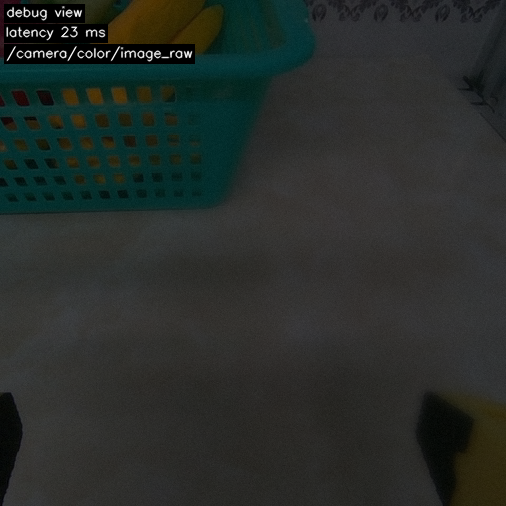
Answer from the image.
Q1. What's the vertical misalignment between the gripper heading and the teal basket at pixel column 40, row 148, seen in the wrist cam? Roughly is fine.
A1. 32 millimetres up

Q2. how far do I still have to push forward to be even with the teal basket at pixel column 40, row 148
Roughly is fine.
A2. Around 140 millimetres

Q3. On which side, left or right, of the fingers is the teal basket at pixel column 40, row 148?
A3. Left

